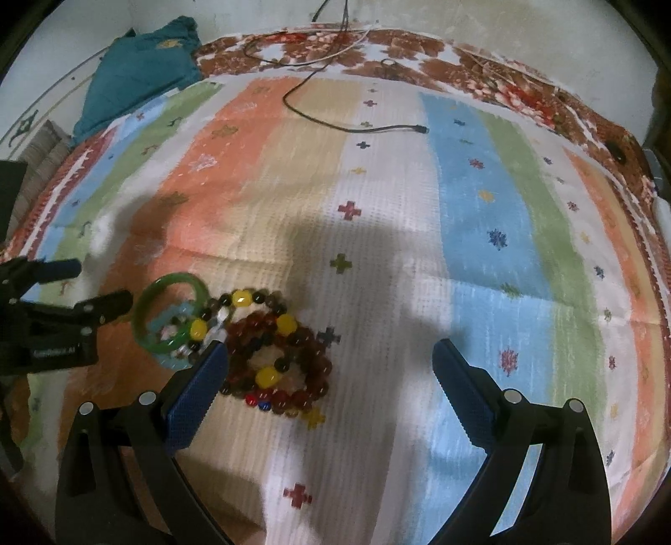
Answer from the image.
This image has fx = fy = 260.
Compare the depth of the spot at (415, 196) and the spot at (391, 100). Which is farther? Answer in JSON.
Answer: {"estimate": "spot at (391, 100)"}
Guess how far the spot at (395, 429) is from the lens. (in mm) Answer in JSON.
Answer: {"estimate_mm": 139}
Can you tell how far the spot at (362, 138) is from the camera? (in mm) Answer in JSON.
Answer: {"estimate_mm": 277}
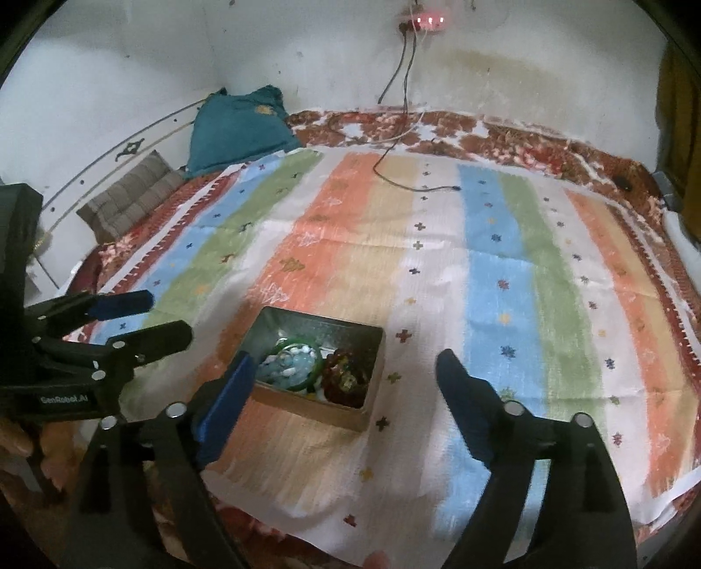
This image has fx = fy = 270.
Compare the depth of the spot at (460, 319) and the striped pillow at (132, 197). Which is farther? Answer in JSON.
Answer: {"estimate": "striped pillow at (132, 197)"}
Guess how far the grey metal tin at (376, 337) is from the lens. (in mm) Answer in JSON.
Answer: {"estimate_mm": 268}
Can you tell how far the spot at (513, 186) is from the camera? (in mm) Answer in JSON.
Answer: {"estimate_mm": 561}
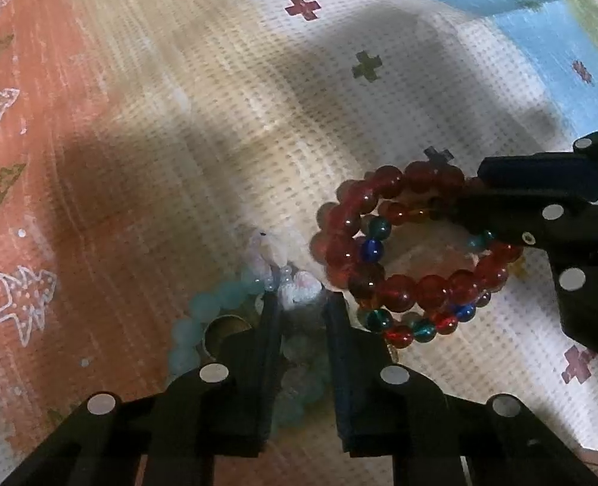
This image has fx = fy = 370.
Guess how far the striped cloth at (236, 73) is from the lens. (in mm) Answer in JSON.
Answer: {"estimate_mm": 156}
Can you tell how far the spot at (84, 66) is from the camera? (in mm) Answer in JSON.
Answer: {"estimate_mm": 161}
